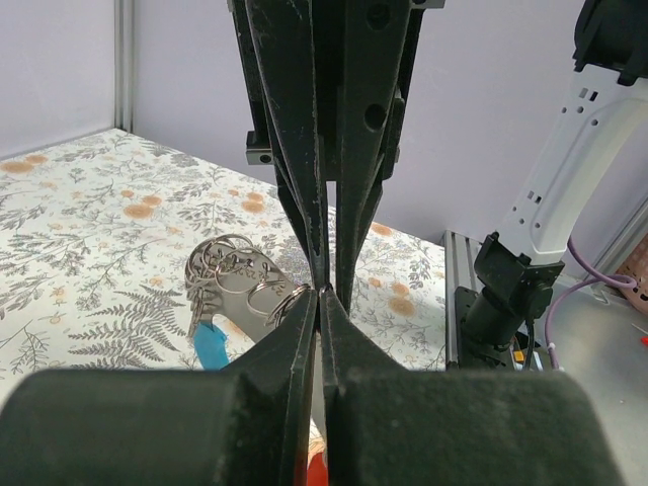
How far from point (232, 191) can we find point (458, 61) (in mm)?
454

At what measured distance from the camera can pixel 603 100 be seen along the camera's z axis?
0.34m

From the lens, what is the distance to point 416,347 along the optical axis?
488 mm

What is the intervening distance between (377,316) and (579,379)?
281mm

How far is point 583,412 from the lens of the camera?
0.107 feet

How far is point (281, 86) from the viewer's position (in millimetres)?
141

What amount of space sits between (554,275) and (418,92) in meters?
0.42

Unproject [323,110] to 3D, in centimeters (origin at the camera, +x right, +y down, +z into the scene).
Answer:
(-0.1, -5.1, 14.7)

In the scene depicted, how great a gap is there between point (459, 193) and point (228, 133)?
0.49 m

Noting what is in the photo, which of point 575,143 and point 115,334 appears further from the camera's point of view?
point 115,334

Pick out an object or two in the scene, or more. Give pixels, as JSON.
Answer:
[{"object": "keyring", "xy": [231, 265]}, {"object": "blue fob", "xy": [211, 346]}]

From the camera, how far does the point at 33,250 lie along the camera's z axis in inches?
17.80

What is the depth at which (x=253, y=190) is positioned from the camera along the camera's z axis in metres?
0.73

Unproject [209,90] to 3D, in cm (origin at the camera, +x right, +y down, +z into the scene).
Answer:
(-23.9, -32.1, 79.8)

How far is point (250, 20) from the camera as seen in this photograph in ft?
0.42

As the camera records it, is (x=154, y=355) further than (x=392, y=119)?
Yes

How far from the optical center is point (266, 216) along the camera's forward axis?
2.182 feet

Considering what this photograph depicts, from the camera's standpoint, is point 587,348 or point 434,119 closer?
point 587,348
